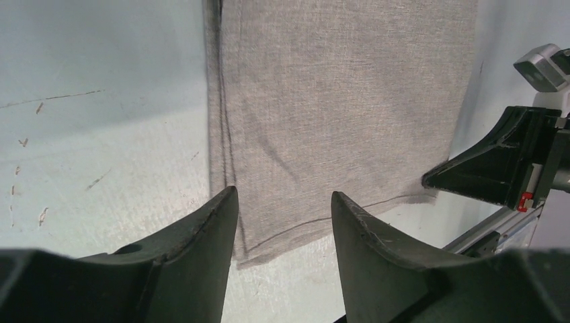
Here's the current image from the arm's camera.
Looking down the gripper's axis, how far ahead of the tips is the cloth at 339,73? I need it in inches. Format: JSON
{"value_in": 4.9}
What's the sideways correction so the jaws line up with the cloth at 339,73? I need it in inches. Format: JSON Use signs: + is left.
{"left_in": -1.8}
